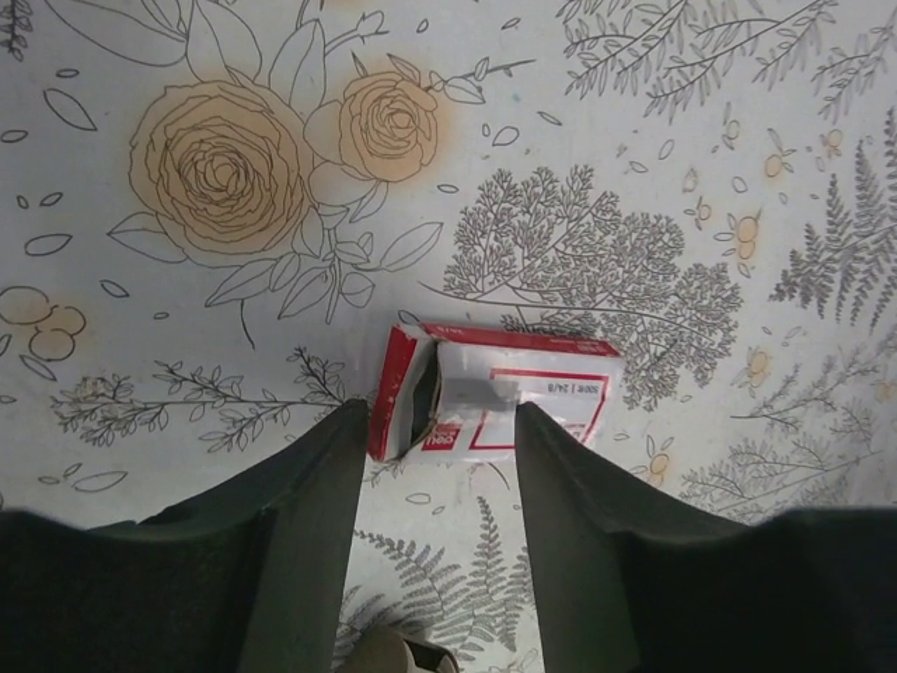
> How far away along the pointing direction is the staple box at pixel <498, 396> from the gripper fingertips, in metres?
Around 0.006 meters
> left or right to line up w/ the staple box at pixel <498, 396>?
Right
